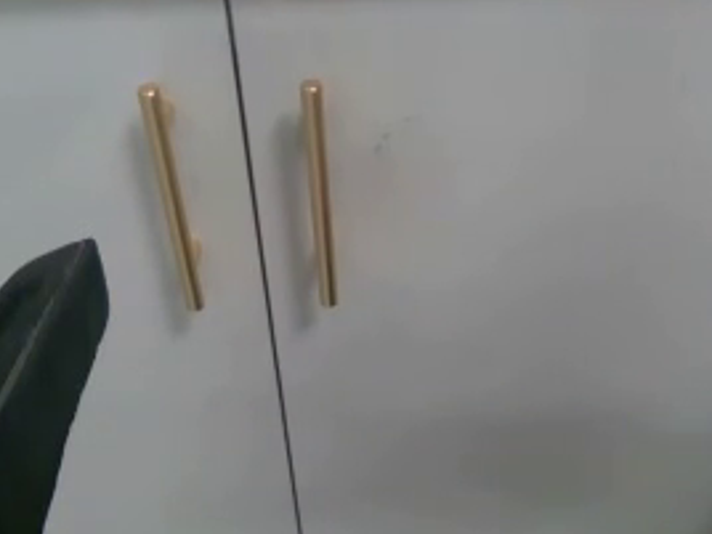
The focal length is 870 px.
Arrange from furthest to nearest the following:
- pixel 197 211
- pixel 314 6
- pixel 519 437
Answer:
pixel 519 437, pixel 197 211, pixel 314 6

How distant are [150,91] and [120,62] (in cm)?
3.3

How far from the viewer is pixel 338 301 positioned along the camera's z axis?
544 mm

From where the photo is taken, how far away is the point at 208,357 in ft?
1.861

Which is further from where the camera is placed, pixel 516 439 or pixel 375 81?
pixel 516 439

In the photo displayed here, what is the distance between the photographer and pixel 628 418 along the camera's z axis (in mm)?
642

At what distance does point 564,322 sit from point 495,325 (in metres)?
0.046

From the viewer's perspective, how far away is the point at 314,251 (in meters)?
0.517

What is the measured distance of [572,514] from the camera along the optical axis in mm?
720

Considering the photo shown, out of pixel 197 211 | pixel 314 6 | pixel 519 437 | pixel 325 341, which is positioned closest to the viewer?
pixel 314 6

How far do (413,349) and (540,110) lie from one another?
18.9 centimetres

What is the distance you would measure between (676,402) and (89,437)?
16.71 inches

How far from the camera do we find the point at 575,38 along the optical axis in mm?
437

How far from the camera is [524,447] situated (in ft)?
2.156

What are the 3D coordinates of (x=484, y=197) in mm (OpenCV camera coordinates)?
(73, -39, 500)

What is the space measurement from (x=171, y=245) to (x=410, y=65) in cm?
15.4

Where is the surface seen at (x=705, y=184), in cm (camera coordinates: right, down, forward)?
(20.2, -4.8, 50.4)

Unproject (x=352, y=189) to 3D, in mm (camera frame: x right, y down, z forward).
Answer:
(-2, -43, 489)

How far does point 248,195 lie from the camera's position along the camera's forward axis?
486 millimetres

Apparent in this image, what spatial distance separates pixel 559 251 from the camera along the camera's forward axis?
0.530m

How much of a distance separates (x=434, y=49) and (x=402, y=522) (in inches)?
16.63

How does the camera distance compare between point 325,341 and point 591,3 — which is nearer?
point 591,3

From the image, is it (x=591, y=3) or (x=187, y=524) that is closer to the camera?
(x=591, y=3)
